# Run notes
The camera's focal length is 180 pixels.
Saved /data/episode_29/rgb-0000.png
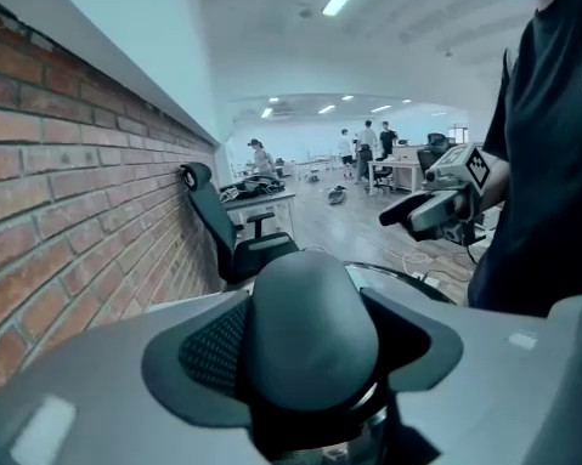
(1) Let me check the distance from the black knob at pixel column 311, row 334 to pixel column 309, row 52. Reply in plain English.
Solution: The real-world distance between the black knob at pixel column 311, row 334 and pixel column 309, row 52 is approximately 3.55 metres.
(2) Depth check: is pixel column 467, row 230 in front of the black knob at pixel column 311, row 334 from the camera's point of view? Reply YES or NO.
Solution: NO
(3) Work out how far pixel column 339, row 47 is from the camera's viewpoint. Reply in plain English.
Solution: Measured from the camera, pixel column 339, row 47 is 2.06 metres away.
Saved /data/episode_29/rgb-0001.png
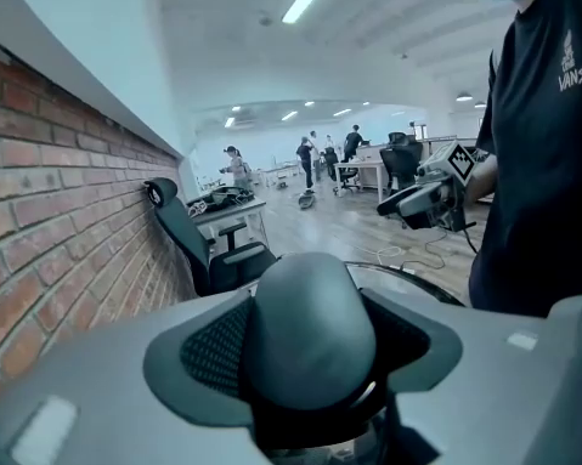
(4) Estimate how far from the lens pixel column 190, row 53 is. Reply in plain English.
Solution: Pixel column 190, row 53 has a depth from the camera of 1.75 metres.
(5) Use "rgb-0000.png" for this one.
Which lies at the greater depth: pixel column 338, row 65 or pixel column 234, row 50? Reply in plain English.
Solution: Depth comparison of pixel column 338, row 65 and pixel column 234, row 50: the farther is pixel column 338, row 65.
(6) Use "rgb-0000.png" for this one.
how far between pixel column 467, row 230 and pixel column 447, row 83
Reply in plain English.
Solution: From pixel column 467, row 230 to pixel column 447, row 83 it is 5.06 metres.
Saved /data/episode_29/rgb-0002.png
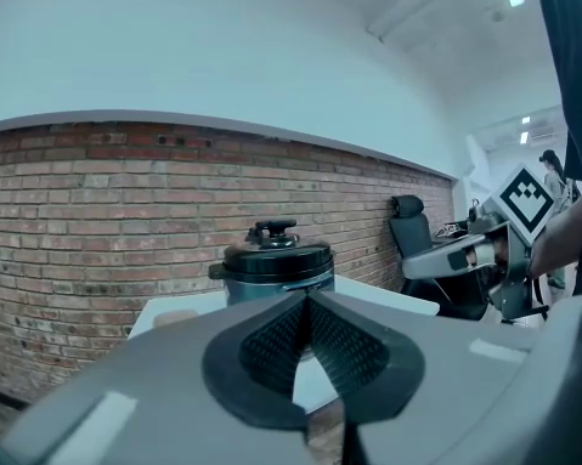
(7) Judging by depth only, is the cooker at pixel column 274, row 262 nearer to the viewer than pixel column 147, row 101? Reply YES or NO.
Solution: YES
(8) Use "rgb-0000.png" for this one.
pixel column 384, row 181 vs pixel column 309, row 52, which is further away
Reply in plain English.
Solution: In terms of distance to the camera, between pixel column 384, row 181 and pixel column 309, row 52 the larger belongs to pixel column 384, row 181.
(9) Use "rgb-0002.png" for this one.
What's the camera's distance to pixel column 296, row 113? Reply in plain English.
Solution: Seen from the camera, pixel column 296, row 113 lies at a depth of 0.73 metres.
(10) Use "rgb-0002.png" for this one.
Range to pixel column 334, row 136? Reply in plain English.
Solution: The z-distance from the camera to pixel column 334, row 136 is 0.84 metres.
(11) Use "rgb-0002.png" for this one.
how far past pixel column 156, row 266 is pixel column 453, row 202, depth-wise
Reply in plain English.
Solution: The offset in depth of pixel column 453, row 202 relative to pixel column 156, row 266 is 1.51 metres.
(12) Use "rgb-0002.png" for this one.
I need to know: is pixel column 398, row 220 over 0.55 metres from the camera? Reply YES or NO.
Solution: YES
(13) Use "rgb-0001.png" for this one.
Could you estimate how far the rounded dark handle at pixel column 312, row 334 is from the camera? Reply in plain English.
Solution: From the lens, the rounded dark handle at pixel column 312, row 334 is about 0.09 metres away.
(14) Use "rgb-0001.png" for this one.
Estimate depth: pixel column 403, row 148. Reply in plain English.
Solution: The camera is separated from pixel column 403, row 148 by 2.29 metres.
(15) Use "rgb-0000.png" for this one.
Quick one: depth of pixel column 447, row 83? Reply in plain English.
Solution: Seen from the camera, pixel column 447, row 83 lies at a depth of 2.41 metres.
